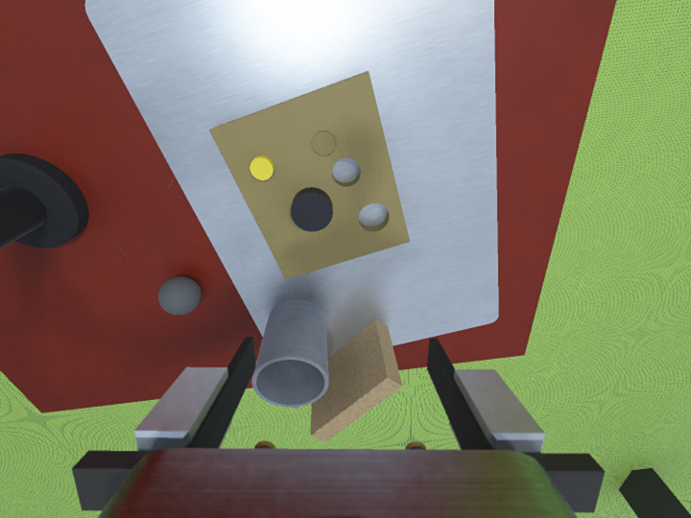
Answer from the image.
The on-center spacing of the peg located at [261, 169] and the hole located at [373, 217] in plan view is 120 mm.
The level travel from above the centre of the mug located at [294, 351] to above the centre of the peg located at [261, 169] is 205 mm.
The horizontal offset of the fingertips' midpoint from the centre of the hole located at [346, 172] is 21 mm.
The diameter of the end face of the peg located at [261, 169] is 21 mm.
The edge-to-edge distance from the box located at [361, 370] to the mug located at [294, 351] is 24 mm.
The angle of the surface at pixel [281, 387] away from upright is 1 degree.
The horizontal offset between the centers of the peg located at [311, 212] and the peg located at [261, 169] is 60 mm.
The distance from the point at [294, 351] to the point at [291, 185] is 165 mm.
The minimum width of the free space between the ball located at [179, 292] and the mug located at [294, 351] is 81 mm.
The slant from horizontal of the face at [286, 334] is 88 degrees.
